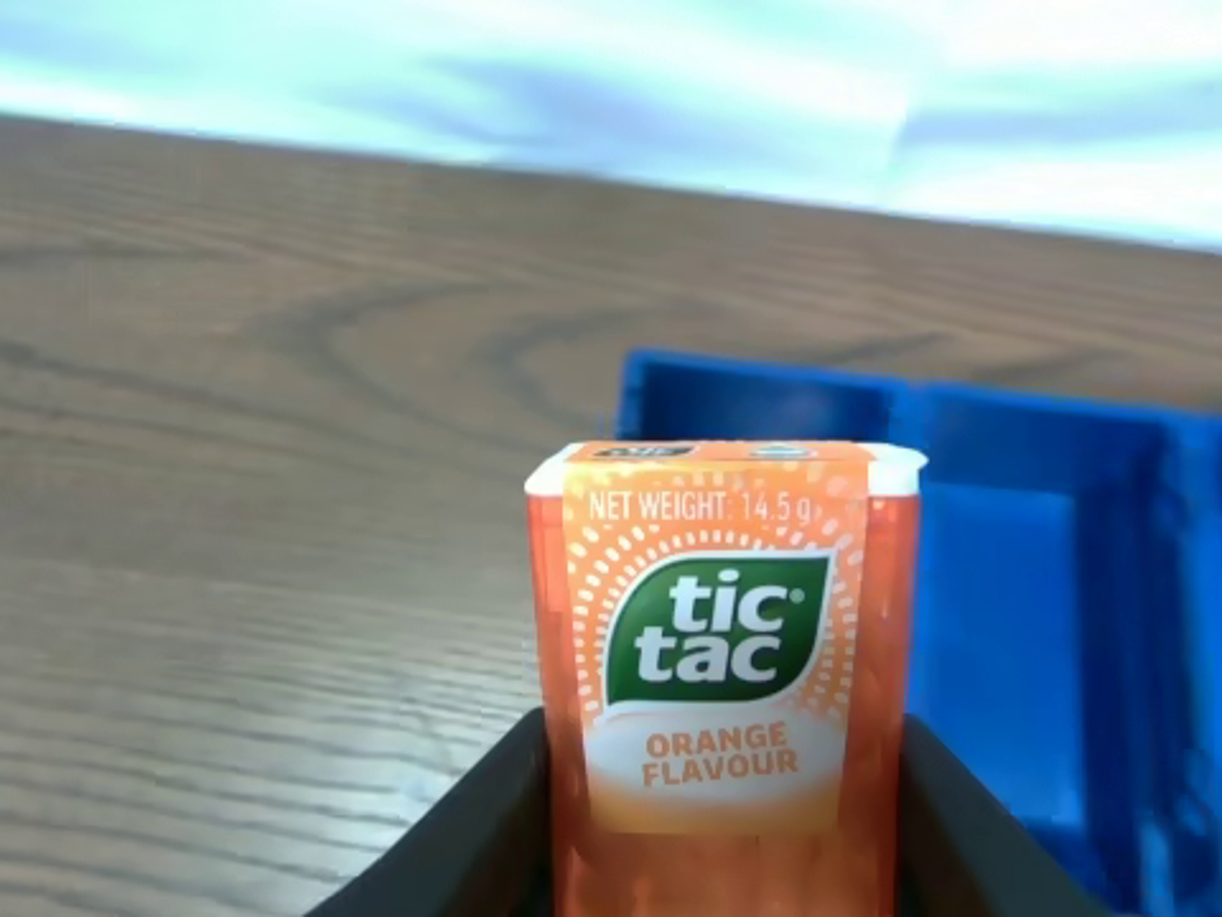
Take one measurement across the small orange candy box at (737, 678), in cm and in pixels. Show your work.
True size ~ 3.3 cm
Opposite edges: (543, 678), (905, 678)
Apparent size = 905 - 543 = 362 px
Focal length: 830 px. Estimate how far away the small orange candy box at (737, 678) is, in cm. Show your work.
Depth = focal length * true size / apparent size = 830 * 3.3 / 362 = 7.6 cm
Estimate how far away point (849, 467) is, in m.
0.072
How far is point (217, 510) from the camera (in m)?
0.341
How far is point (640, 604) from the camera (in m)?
0.073
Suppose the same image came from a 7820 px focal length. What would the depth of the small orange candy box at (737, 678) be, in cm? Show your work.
Depth = focal length * true size / apparent size = 7820 * 3.3 / 362 = 71.3 cm
